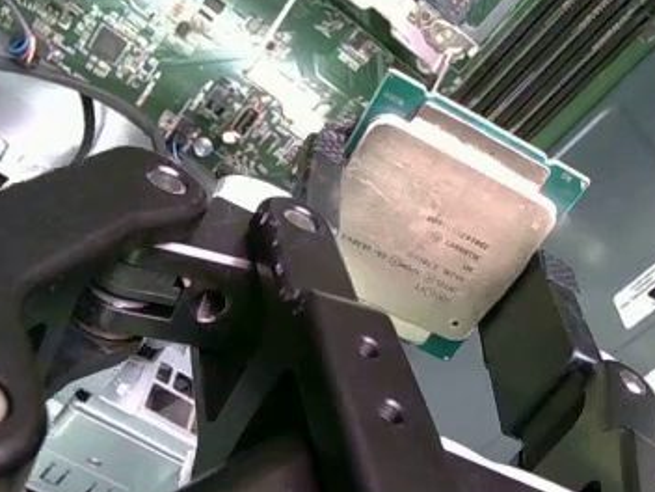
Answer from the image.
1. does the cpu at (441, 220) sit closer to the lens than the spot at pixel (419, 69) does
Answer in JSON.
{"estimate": true}
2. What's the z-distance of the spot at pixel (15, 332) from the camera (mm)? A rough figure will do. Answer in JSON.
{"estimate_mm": 74}
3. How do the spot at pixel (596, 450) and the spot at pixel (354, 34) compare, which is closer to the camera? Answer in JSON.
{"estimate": "spot at pixel (596, 450)"}
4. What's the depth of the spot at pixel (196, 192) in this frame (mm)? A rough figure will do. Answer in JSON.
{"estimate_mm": 112}
